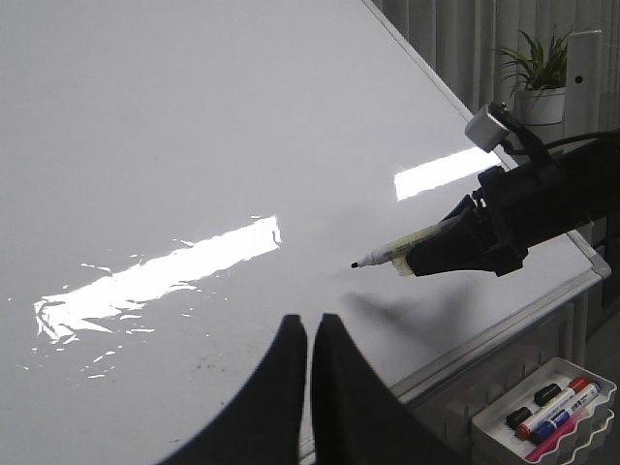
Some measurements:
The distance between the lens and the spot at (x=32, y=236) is 406 mm.
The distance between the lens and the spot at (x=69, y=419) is 342 mm.
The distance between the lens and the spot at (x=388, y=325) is 469 mm.
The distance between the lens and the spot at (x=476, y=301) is 520 mm.
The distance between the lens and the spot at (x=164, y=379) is 378 mm.
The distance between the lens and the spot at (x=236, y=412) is 73 mm.
